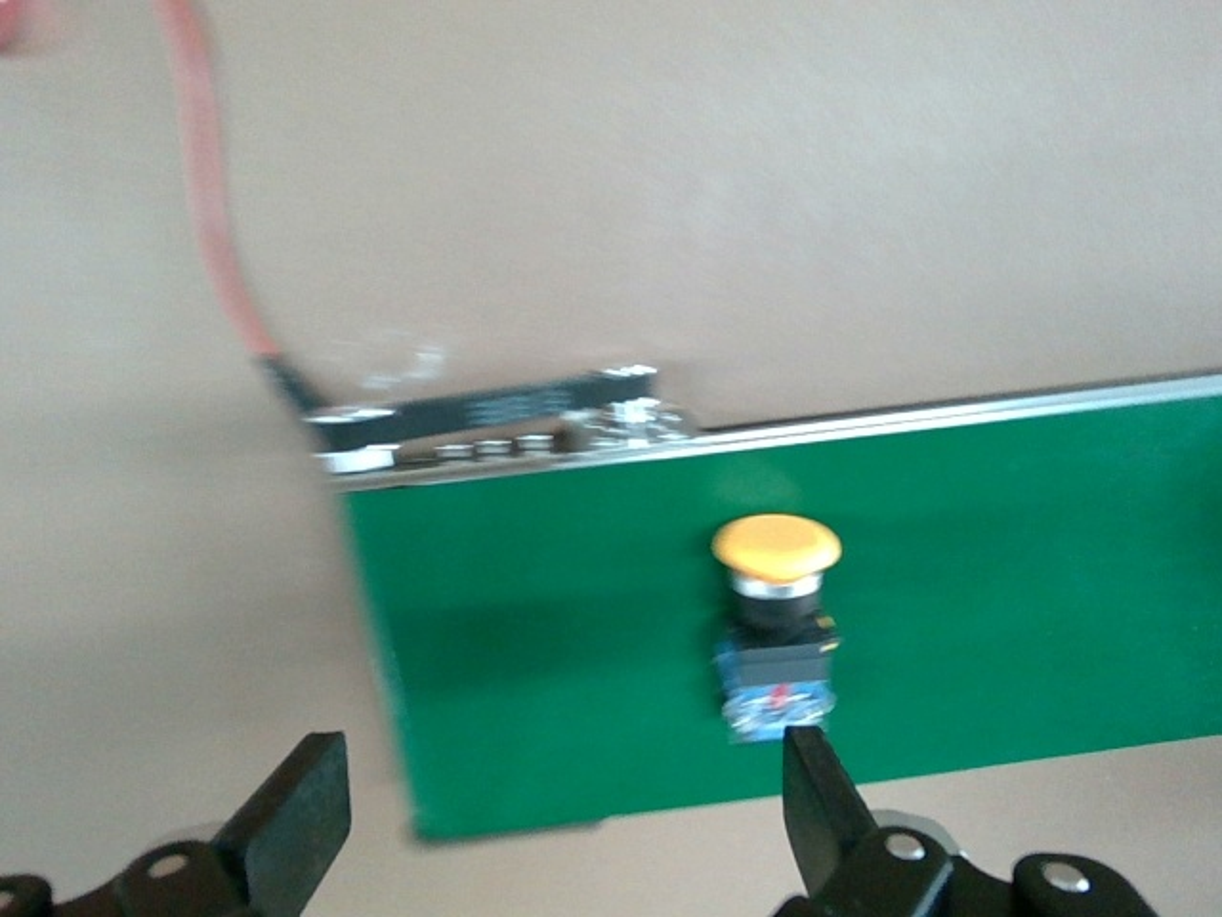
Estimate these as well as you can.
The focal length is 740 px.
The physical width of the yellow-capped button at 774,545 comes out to 2.6 centimeters.
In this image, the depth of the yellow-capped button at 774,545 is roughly 26.1 centimeters.
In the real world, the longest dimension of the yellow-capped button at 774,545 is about 4.7 centimeters.
